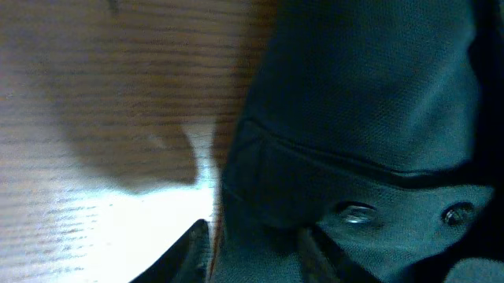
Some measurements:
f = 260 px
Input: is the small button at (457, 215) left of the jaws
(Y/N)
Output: N
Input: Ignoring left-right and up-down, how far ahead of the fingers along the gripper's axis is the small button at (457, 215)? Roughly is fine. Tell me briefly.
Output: Still 0.01 m.
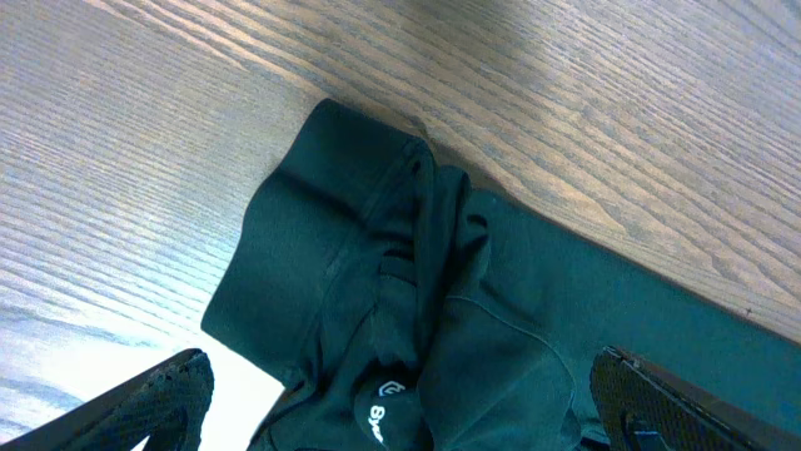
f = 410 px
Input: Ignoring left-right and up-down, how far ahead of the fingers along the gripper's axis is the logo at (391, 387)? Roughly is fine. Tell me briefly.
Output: Still 0.12 m.
